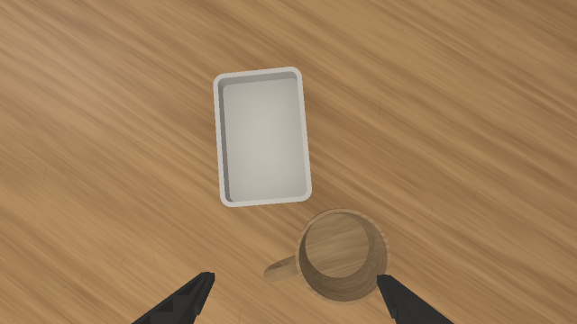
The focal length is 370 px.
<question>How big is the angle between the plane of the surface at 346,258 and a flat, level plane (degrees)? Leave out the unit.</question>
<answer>0</answer>
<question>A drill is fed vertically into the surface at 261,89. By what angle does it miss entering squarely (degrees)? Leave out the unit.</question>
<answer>0</answer>
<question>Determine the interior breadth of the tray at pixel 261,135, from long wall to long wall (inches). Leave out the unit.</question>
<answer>2.9</answer>
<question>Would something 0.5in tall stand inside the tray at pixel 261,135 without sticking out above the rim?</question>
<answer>Yes.</answer>
